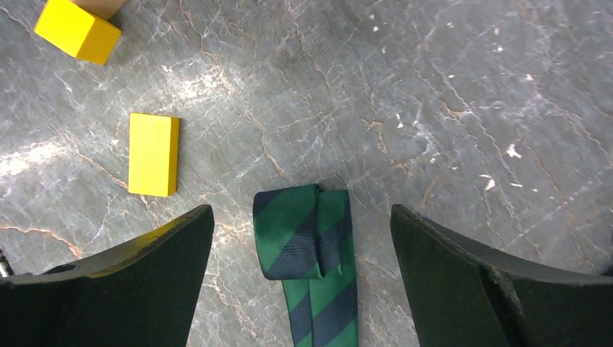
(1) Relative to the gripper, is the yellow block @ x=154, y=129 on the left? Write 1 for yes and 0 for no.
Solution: 1
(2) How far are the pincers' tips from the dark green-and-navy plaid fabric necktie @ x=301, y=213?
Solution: 2.6 centimetres
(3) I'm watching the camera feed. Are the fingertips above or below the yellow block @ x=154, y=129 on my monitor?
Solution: below
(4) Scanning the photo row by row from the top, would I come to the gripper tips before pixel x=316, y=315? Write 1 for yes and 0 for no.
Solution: 1
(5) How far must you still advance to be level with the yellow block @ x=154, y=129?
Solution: 5.9 centimetres
